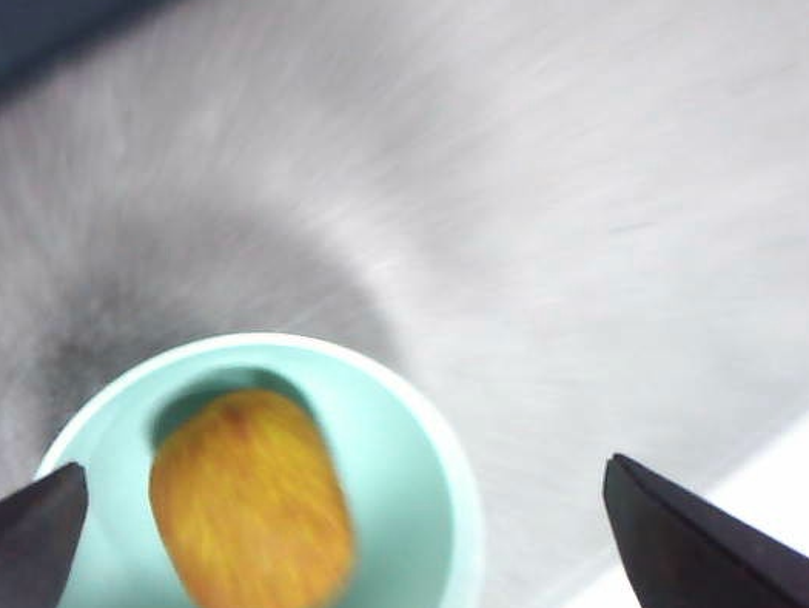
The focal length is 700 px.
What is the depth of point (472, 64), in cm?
25.7
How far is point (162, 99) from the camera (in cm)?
23.8
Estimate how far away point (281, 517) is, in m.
0.208
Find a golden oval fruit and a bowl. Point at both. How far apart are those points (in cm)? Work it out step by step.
Golden oval fruit: pixel (253, 511), depth ≈ 20.5 cm
Bowl: pixel (453, 479), depth ≈ 21.3 cm
Difference in the image plane ≈ 6.0 cm
Depth difference = 21.3 - 20.5 = 0.8 cm
Total distance = √(difference in the image plane² + depth difference²) = √(6.0² + 0.8²) = 6.1 cm
